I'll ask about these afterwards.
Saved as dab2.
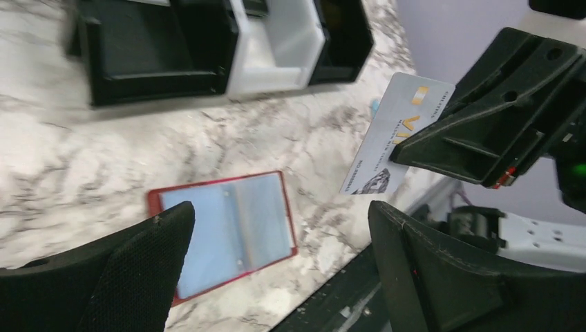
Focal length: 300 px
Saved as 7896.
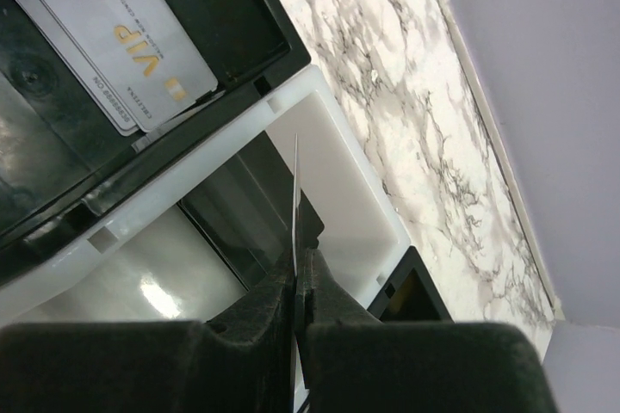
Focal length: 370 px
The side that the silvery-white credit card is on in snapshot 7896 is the left.
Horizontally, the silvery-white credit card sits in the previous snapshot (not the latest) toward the right.
